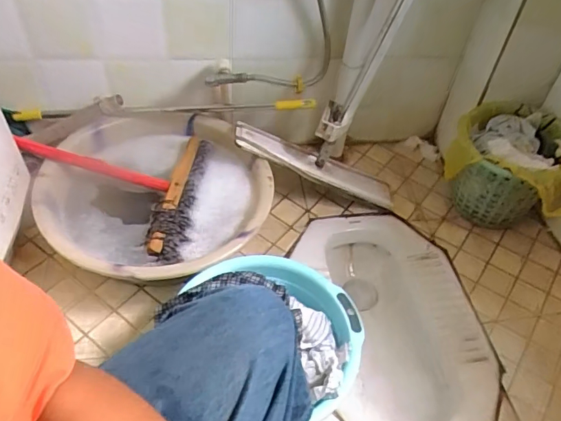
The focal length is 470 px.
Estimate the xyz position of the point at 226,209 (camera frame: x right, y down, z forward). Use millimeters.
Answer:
(-121, -2, 1046)

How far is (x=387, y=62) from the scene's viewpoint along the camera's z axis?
1123mm

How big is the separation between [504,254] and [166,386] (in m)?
1.007

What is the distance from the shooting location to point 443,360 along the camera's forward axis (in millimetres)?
987

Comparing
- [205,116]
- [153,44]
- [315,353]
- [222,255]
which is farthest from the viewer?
[205,116]

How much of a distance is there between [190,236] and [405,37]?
683 mm

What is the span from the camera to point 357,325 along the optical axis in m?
0.857

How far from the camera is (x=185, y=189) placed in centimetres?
106.6

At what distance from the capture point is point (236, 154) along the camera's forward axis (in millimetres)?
1222

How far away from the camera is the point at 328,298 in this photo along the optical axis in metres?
0.892

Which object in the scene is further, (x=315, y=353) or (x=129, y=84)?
(x=129, y=84)

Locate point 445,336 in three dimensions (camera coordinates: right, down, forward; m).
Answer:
(0.360, 0.275, 1.019)

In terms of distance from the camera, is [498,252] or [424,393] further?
[498,252]

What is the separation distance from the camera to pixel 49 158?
3.471 feet

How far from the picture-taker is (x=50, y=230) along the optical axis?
0.957m

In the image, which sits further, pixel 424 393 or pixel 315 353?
pixel 424 393

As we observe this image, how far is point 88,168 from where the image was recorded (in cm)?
106.9

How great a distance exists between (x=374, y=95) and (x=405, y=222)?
335mm

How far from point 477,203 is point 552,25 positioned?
1.478 ft

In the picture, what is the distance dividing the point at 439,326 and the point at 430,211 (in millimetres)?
276

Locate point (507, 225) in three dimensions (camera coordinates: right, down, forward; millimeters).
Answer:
(572, 37, 1179)

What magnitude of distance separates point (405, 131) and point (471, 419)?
2.592ft

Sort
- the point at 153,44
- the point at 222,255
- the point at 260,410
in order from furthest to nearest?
1. the point at 153,44
2. the point at 222,255
3. the point at 260,410
